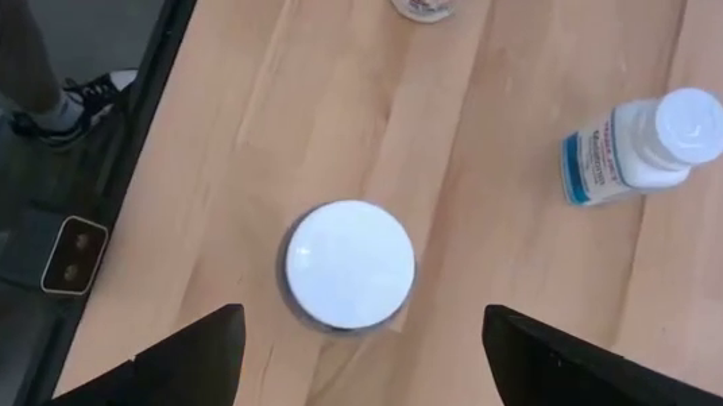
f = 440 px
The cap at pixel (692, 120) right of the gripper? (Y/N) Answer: Y.
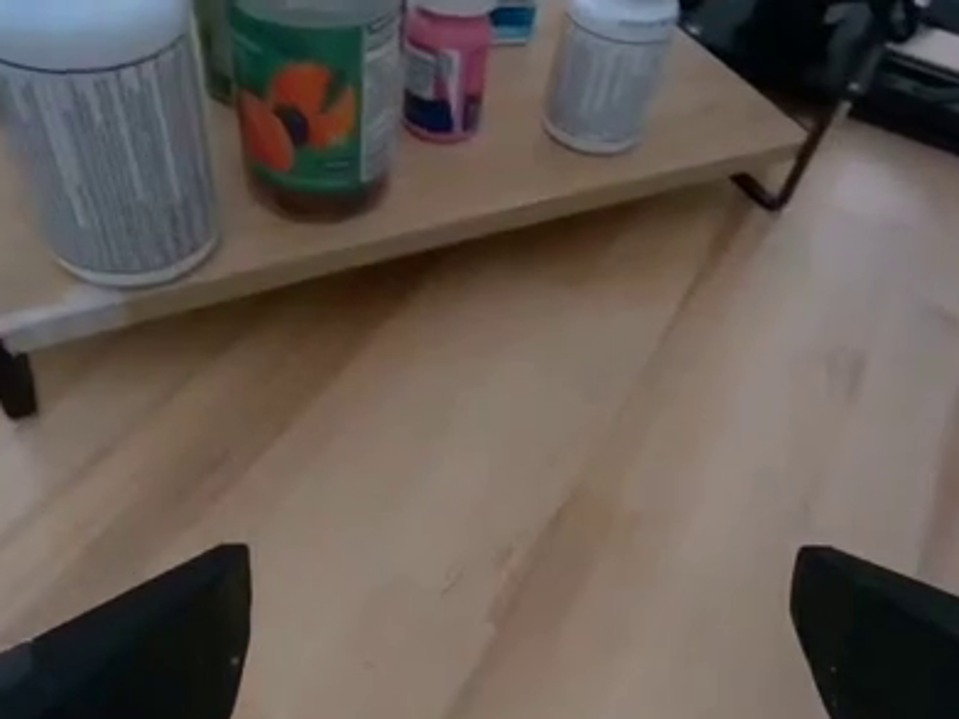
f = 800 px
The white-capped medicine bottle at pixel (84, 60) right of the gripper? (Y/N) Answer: N.
